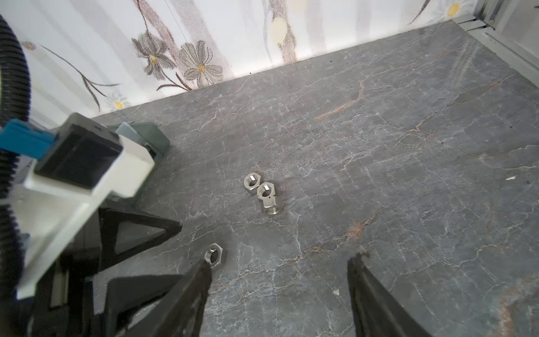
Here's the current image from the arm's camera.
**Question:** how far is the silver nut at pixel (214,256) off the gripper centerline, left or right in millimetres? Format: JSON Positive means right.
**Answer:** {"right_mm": -73}

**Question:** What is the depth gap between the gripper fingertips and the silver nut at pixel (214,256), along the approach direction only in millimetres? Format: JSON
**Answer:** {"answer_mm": 94}

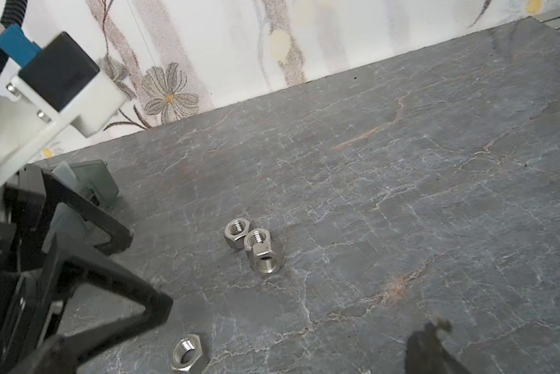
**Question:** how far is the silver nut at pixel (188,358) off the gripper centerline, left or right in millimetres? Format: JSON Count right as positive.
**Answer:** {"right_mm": -32}

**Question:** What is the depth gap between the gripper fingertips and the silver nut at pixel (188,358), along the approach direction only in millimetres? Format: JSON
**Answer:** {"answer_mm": 107}

